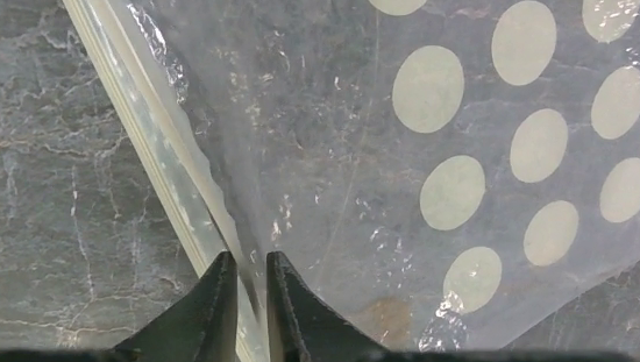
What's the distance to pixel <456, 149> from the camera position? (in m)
0.192
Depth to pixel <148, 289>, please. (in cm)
15.3
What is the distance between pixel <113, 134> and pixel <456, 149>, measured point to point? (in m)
0.121
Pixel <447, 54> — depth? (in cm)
18.0
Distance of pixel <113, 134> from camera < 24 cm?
yes
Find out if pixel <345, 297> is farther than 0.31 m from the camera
no
